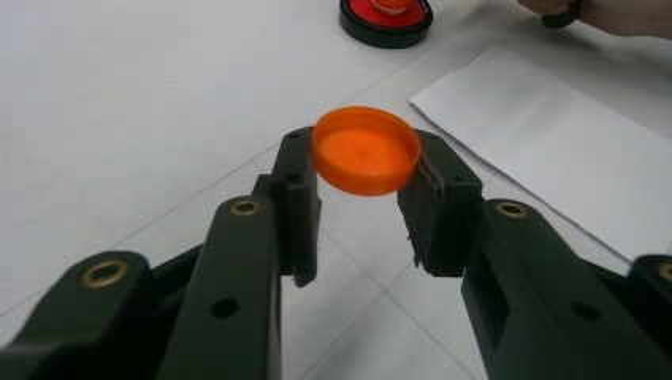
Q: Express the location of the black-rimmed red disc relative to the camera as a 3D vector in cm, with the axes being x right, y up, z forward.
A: (3.5, 12.4, 24.3)
